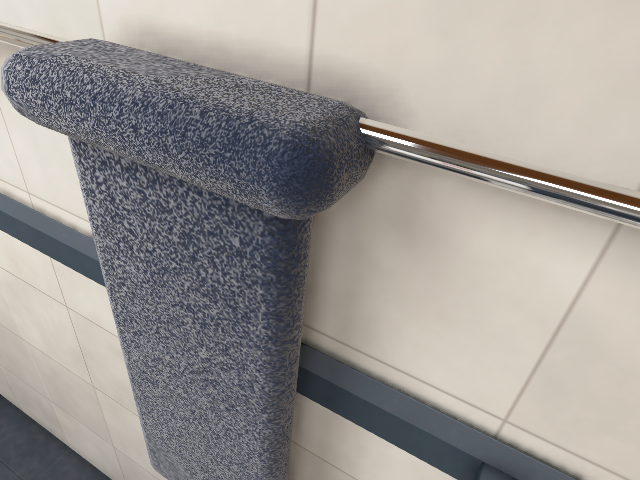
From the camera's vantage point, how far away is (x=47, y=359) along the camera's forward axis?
125.0 cm

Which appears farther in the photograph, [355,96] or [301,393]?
[301,393]

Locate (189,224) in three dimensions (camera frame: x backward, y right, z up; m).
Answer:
(-0.434, -0.133, 0.016)

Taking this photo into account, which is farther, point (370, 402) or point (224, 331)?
point (370, 402)

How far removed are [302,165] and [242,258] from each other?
0.155 m

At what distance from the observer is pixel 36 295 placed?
105.6 centimetres

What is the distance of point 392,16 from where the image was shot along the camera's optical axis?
14.26 inches

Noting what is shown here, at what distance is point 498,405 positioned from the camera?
505mm

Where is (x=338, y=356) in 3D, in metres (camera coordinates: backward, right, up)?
(-0.605, 0.026, -0.165)

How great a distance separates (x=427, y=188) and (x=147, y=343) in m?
0.445

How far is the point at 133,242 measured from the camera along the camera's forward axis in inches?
19.73

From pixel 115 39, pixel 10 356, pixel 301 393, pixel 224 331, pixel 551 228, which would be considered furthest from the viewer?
pixel 10 356

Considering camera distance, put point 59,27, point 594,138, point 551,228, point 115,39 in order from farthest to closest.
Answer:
point 59,27, point 115,39, point 551,228, point 594,138

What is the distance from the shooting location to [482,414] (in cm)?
52.4

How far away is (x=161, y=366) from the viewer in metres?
0.621

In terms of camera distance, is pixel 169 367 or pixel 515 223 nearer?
pixel 515 223

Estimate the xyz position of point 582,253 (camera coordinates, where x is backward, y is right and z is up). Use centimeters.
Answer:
(-37.7, 23.2, -1.2)

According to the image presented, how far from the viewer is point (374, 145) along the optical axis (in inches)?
13.69

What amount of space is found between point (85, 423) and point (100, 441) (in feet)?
0.253

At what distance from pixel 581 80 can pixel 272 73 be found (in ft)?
0.918

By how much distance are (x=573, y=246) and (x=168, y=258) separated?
40.9 cm

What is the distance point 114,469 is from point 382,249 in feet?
4.798

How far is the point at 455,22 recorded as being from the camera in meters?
0.342
